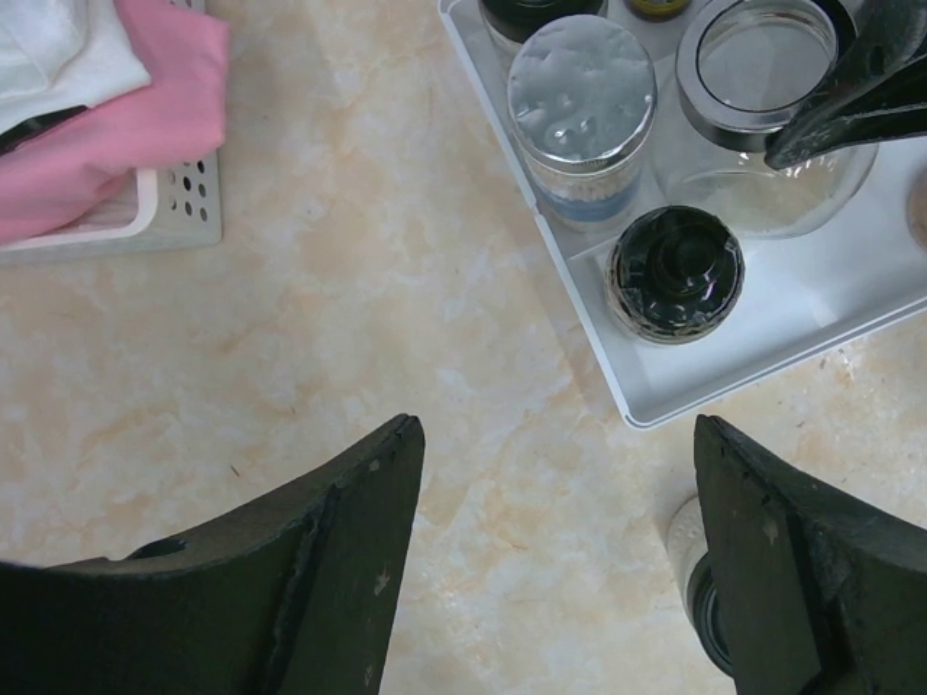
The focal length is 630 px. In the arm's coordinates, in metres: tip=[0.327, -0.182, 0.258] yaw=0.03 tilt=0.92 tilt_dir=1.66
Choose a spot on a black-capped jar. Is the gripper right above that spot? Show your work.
Black-capped jar: at (675, 271)
Going straight down, the gripper lands at: (585, 397)
Offset right in the image ~ 0.042 m
Offset up in the image ~ 0.057 m
Image right, in the arm's axes = (cos(yaw), sin(yaw)) = (cos(0.03), sin(0.03)) = (1.000, 0.030)
Image up, in the arm's axes = (-sin(yaw), cos(yaw)) = (-0.030, 1.000)
Move = offset right * image right + offset up * image up = 0.042 * (1.000, 0.030) + 0.057 * (-0.030, 1.000) = (0.040, 0.058) m
Goal = tip + move = (0.327, -0.182) + (0.040, 0.058) = (0.367, -0.124) m
Length of the move = sqrt(0.040**2 + 0.058**2) = 0.070 m
Lined up (within 0.02 m)? 0.070 >= 0.02, so no
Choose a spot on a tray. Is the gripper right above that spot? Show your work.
Tray: at (842, 281)
Going straight down, the gripper lands at: (585, 397)
Offset right in the image ~ 0.155 m
Offset up in the image ~ 0.070 m
Image right, in the arm's axes = (cos(yaw), sin(yaw)) = (cos(0.03), sin(0.03)) = (1.000, 0.030)
Image up, in the arm's axes = (-sin(yaw), cos(yaw)) = (-0.030, 1.000)
Move = offset right * image right + offset up * image up = 0.155 * (1.000, 0.030) + 0.070 * (-0.030, 1.000) = (0.153, 0.075) m
Goal = tip + move = (0.327, -0.182) + (0.153, 0.075) = (0.480, -0.107) m
Length of the move = sqrt(0.153**2 + 0.075**2) = 0.170 m
Lined up (within 0.02 m)? 0.170 >= 0.02, so no
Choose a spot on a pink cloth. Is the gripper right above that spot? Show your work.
Pink cloth: at (155, 129)
Going straight down, the gripper lands at: (585, 397)
Offset right in the image ~ -0.204 m
Offset up in the image ~ 0.130 m
Image right, in the arm's axes = (cos(yaw), sin(yaw)) = (cos(0.03), sin(0.03)) = (1.000, 0.030)
Image up, in the arm's axes = (-sin(yaw), cos(yaw)) = (-0.030, 1.000)
Move = offset right * image right + offset up * image up = -0.204 * (1.000, 0.030) + 0.130 * (-0.030, 1.000) = (-0.208, 0.124) m
Goal = tip + move = (0.327, -0.182) + (-0.208, 0.124) = (0.119, -0.058) m
Length of the move = sqrt((-0.208)**2 + 0.124**2) = 0.242 m
Lined up (within 0.02 m)? 0.242 >= 0.02, so no
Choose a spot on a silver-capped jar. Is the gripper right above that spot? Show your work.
Silver-capped jar: at (582, 80)
Going straight down, the gripper lands at: (585, 397)
Offset right in the image ~ 0.004 m
Offset up in the image ~ 0.123 m
Image right, in the arm's axes = (cos(yaw), sin(yaw)) = (cos(0.03), sin(0.03)) = (1.000, 0.030)
Image up, in the arm's axes = (-sin(yaw), cos(yaw)) = (-0.030, 1.000)
Move = offset right * image right + offset up * image up = 0.004 * (1.000, 0.030) + 0.123 * (-0.030, 1.000) = (0.000, 0.123) m
Goal = tip + move = (0.327, -0.182) + (0.000, 0.123) = (0.327, -0.059) m
Length of the move = sqrt(0.000**2 + 0.123**2) = 0.123 m
Lined up (within 0.02 m)? 0.123 >= 0.02, so no
